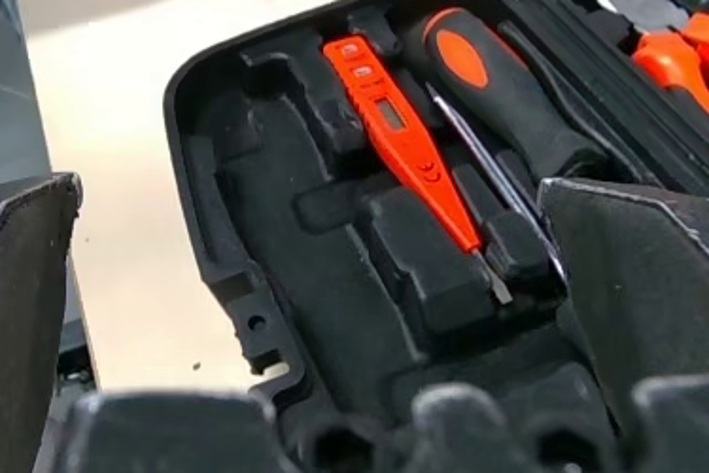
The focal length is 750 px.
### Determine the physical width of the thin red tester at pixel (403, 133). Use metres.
0.019 metres

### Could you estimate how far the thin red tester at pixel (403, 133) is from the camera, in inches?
10.0 inches

